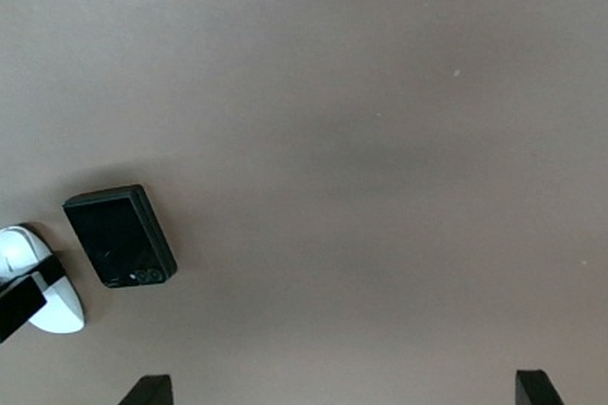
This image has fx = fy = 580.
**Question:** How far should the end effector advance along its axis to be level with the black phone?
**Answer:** 29.6 cm from the fingertips.

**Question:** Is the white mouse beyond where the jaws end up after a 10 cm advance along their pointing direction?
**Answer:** Yes

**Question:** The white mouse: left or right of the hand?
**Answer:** I'm going with left.

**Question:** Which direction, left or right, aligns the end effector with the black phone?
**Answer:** Left!

